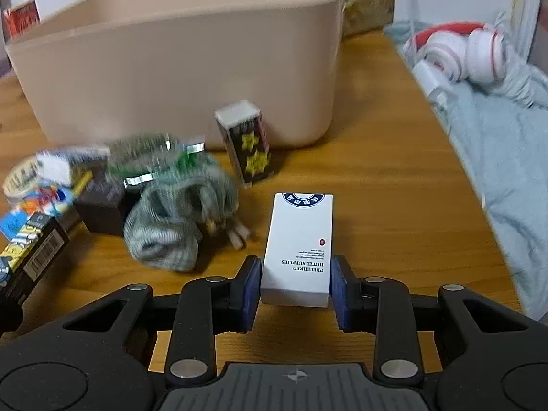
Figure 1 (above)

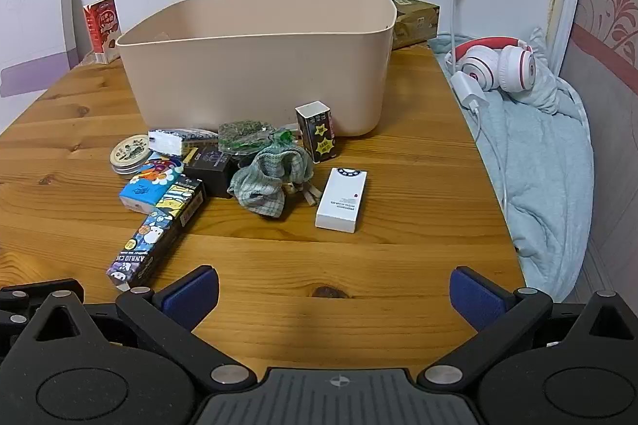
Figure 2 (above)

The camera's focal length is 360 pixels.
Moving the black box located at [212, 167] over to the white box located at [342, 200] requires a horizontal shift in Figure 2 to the right.
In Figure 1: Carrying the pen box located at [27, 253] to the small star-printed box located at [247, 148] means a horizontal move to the right in the frame.
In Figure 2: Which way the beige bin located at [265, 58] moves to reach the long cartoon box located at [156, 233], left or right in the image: left.
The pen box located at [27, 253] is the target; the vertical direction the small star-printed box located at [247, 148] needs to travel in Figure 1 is down.
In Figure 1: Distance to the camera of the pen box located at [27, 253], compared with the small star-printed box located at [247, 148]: closer.
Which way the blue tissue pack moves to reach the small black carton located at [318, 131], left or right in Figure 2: right.
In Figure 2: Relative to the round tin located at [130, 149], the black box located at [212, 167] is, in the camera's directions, 11.1 centimeters right, 2.3 centimeters down and 4.1 centimeters back.
